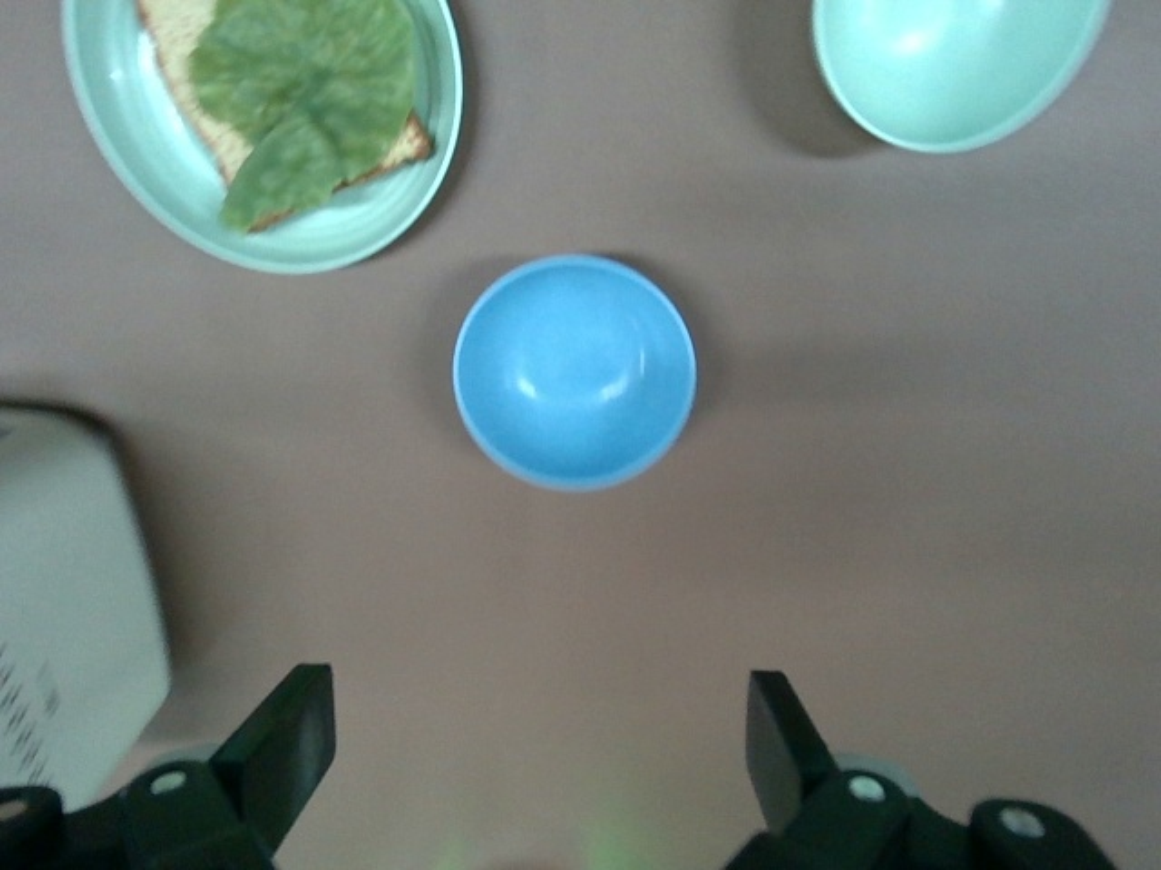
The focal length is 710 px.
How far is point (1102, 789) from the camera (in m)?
0.59
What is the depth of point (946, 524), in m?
0.49
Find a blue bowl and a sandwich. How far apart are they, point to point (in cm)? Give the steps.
Blue bowl: pixel (574, 370), depth ≈ 43.7 cm
Sandwich: pixel (296, 89), depth ≈ 35.6 cm
Offset across the image ≈ 19.5 cm
Depth offset = 43.7 - 35.6 = 8.1 cm
Distance = √(offset across the image² + depth offset²) = √(19.5² + 8.1²) = 21.1 cm
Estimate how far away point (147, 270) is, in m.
0.42
